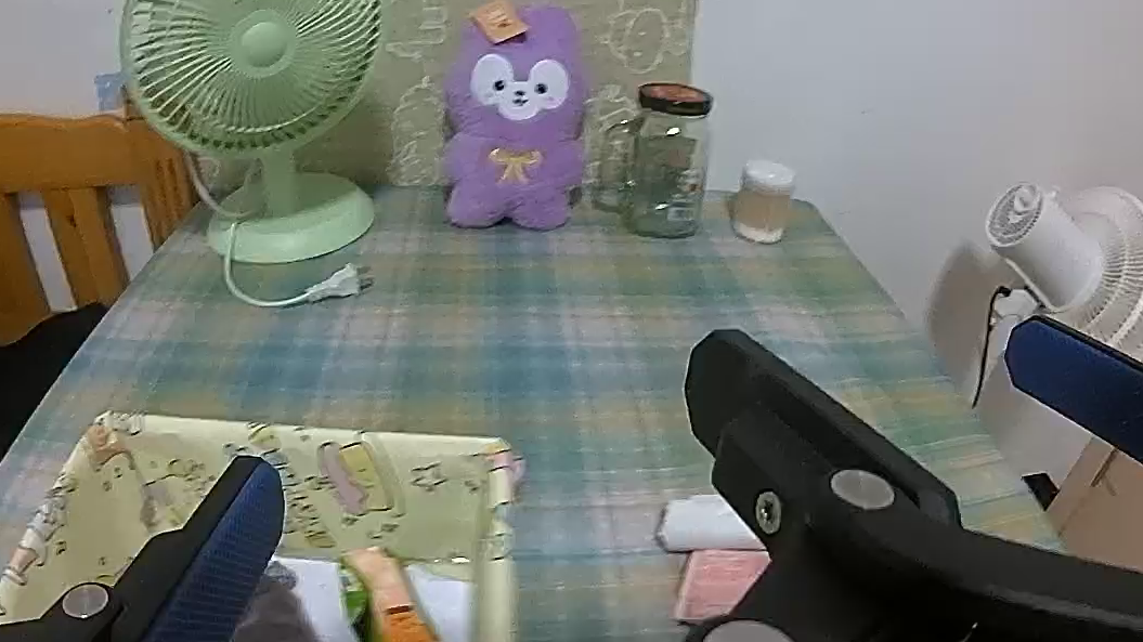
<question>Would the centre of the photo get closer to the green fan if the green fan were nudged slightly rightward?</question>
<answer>yes</answer>
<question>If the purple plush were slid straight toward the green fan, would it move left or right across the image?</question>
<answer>left</answer>
